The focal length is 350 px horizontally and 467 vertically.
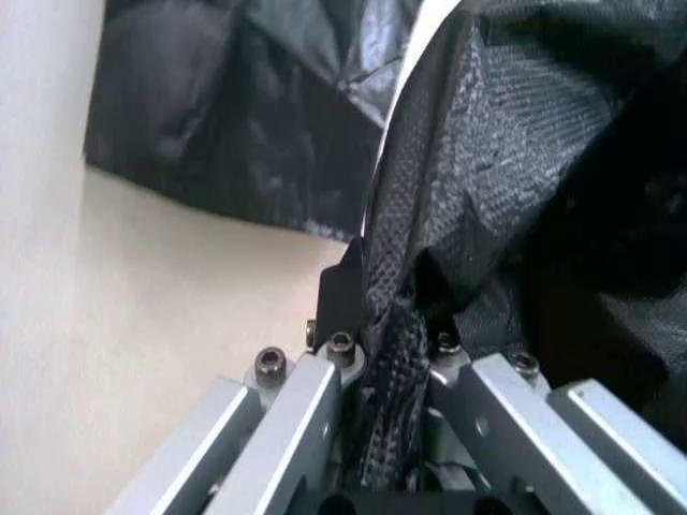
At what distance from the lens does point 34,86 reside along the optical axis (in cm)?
24.5

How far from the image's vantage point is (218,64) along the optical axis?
10.12 inches

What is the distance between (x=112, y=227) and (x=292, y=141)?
178 millimetres

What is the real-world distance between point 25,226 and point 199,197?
0.147 meters

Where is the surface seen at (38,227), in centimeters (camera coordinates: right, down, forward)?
(-25.5, -2.2, 28.8)

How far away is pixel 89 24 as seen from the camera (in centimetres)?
24.5

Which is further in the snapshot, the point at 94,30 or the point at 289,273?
the point at 289,273

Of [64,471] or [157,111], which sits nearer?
[157,111]

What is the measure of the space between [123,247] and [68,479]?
0.207 m

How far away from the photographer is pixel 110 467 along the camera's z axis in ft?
1.278

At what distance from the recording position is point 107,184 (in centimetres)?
30.6

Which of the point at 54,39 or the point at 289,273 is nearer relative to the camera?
the point at 54,39

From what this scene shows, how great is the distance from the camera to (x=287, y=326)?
460mm

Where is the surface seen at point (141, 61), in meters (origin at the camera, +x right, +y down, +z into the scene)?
(-0.149, -0.111, 0.254)

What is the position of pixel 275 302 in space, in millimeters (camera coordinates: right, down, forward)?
(-85, 38, 440)

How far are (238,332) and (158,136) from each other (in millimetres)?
213

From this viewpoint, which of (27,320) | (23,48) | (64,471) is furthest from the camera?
(64,471)

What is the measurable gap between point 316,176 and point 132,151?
160 millimetres

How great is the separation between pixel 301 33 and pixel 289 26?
0.040 feet

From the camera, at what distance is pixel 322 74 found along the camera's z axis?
0.312 metres

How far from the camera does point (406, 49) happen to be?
1.298ft

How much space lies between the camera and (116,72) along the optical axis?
10.06 inches

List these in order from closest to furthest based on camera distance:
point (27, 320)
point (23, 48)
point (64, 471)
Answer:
point (23, 48), point (27, 320), point (64, 471)
